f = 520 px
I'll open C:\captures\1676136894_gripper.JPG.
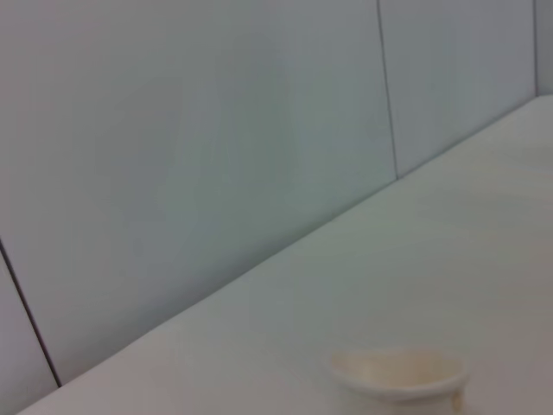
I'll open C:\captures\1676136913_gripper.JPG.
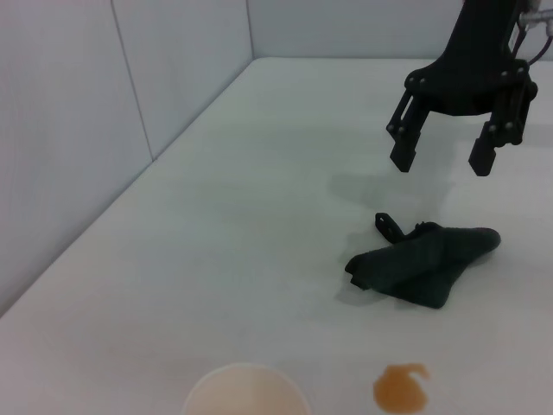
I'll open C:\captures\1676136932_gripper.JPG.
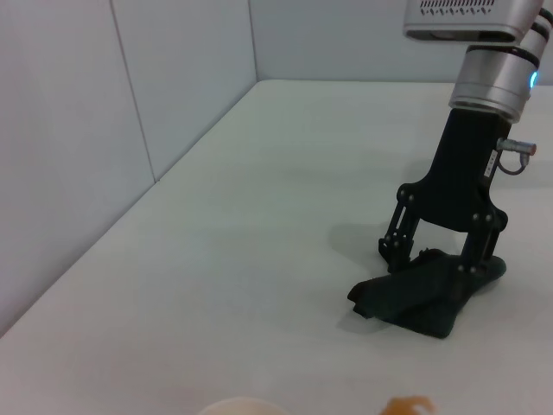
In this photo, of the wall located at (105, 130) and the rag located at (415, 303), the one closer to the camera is the rag.
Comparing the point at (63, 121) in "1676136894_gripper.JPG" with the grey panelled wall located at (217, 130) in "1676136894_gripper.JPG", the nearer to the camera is the point at (63, 121) in "1676136894_gripper.JPG".
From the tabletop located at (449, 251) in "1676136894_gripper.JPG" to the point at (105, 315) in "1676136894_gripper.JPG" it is 26.9 cm.
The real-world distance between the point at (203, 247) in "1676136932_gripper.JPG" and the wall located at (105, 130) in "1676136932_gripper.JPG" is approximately 17.0 cm.
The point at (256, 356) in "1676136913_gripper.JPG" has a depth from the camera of 41.9 cm.
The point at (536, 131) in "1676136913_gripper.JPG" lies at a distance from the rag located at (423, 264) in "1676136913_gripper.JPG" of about 33.5 cm.
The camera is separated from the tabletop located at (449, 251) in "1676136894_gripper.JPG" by 42.3 cm.
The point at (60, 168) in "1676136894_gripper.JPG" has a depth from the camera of 34.6 cm.
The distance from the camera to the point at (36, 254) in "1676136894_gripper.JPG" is 34.6 cm.
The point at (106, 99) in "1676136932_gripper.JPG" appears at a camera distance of 57.8 cm.
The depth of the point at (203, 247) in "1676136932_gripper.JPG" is 56.6 cm.
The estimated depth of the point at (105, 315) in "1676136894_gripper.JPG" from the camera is 38.7 cm.
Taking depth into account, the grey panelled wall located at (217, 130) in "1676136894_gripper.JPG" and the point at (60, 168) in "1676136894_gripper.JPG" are 12.8 cm apart.
